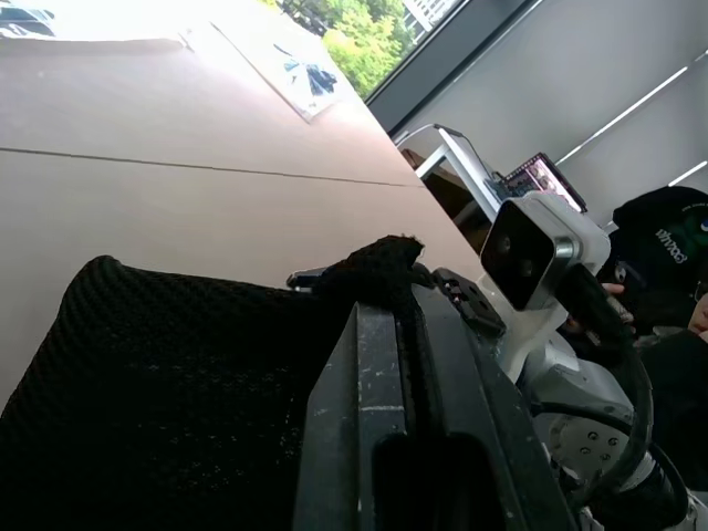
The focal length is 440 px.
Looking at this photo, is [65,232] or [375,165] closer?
[65,232]

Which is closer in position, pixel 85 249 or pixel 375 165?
pixel 85 249

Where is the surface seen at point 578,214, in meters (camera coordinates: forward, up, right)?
(0.185, 0.023, 0.096)

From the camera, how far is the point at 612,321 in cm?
16.6

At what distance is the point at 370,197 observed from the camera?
0.550 m

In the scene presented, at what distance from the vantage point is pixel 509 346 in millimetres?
202

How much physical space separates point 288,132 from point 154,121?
0.187 m

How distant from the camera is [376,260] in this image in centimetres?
9.4

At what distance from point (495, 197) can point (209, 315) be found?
1.347 meters

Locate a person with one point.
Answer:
(664, 278)

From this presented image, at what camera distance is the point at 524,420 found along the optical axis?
6.3 cm

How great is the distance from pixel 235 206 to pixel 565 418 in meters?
0.261

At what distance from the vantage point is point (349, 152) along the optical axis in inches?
23.14

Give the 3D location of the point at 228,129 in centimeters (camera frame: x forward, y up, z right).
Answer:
(38.5, 12.2, -11.1)

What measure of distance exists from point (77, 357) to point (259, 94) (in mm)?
429

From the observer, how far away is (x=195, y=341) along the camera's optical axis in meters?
0.115

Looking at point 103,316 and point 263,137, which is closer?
point 103,316

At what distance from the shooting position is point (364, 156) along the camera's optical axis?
2.051ft
